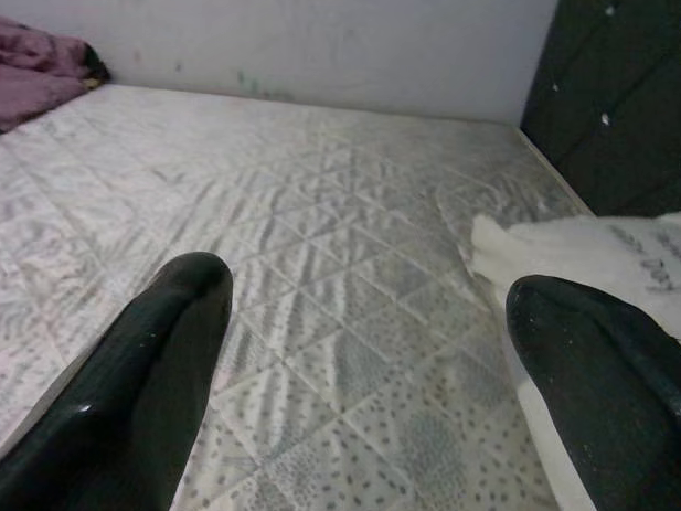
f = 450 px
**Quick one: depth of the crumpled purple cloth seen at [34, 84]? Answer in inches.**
45.8 in

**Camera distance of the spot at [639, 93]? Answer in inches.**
32.0 in

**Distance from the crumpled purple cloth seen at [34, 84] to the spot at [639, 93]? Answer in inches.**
55.0 in

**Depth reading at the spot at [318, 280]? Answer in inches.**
26.1 in

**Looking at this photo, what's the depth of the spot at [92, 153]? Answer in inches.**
37.1 in

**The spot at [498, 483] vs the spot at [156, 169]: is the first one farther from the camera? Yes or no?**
No

